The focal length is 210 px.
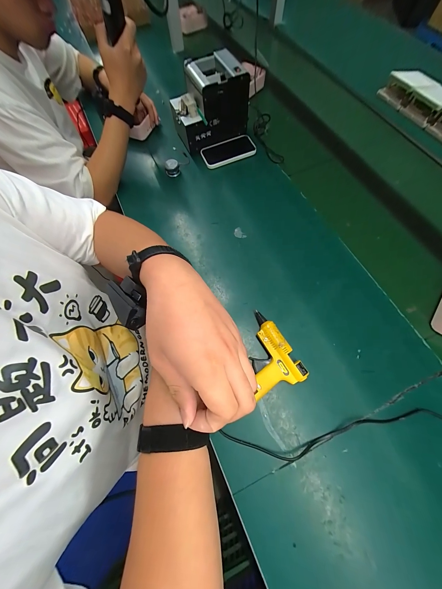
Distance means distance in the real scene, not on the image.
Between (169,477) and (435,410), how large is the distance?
1.469 ft

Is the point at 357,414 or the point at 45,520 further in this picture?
the point at 357,414

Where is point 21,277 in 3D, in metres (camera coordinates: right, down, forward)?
(-0.205, -0.018, 0.214)

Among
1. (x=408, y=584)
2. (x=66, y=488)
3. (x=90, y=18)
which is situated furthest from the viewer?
(x=90, y=18)

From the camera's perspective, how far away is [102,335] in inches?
13.15

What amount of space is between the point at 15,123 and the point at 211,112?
414 mm

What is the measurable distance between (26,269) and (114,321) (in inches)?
6.34

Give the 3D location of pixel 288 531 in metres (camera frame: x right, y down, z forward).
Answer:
(0.102, 0.359, 0.317)

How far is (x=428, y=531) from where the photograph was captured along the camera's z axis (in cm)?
31.3

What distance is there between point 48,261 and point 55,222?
0.064 m

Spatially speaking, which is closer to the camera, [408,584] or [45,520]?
[45,520]

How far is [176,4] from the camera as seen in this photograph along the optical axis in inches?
28.73

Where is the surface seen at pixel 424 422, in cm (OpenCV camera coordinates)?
(34.1, 21.5, 35.1)

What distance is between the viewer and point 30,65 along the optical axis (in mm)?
522

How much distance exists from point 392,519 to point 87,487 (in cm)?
44.0

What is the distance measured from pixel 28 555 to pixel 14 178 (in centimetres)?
37.0

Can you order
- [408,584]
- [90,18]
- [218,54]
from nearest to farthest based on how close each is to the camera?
[408,584] < [218,54] < [90,18]

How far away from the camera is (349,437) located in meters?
0.350

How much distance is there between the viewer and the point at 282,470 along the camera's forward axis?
0.342 m

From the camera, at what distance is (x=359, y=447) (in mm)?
348

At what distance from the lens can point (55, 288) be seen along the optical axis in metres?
0.249

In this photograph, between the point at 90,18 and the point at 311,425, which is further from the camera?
the point at 90,18

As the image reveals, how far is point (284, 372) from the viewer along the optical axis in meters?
0.372
